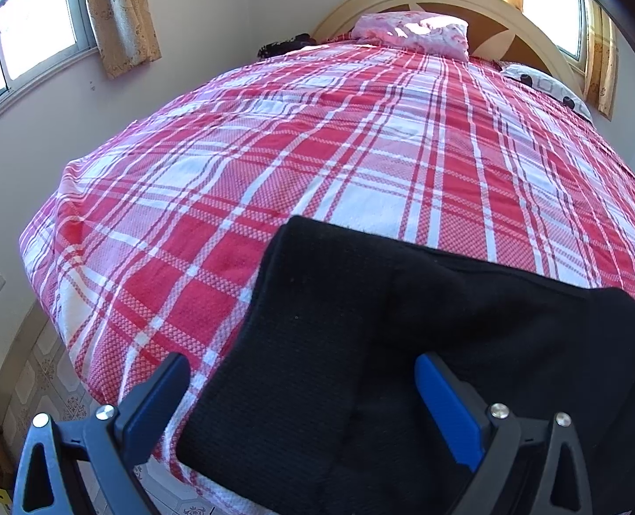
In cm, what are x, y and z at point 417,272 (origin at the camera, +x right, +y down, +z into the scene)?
(4.0, 0.6, 10.3)

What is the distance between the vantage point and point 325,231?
4.50 inches

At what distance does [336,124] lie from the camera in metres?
0.252

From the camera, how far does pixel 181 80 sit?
3.475 ft

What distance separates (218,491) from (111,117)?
1.340 meters

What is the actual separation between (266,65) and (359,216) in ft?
2.007

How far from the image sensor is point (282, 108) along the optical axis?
0.946 feet

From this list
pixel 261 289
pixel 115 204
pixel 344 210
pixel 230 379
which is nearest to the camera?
pixel 230 379

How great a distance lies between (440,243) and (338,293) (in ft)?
0.259

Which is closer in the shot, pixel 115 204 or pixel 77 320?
pixel 77 320

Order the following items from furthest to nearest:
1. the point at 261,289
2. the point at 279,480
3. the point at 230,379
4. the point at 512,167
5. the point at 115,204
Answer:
the point at 512,167 > the point at 115,204 > the point at 261,289 > the point at 230,379 > the point at 279,480

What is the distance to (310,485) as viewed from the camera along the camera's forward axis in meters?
0.063

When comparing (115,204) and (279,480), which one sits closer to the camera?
(279,480)

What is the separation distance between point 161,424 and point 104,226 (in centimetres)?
18.6

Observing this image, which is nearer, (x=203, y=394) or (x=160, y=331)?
(x=203, y=394)

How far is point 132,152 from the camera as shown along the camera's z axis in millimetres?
250

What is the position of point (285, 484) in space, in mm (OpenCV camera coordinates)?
(-9, 72, 63)

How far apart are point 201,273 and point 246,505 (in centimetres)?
12.3

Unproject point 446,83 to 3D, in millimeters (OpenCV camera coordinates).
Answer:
(257, -346, 404)

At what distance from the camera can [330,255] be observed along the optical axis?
10.8 centimetres

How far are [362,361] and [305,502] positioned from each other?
0.181 ft

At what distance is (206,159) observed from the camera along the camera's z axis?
0.703 feet

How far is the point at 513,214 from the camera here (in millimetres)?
166
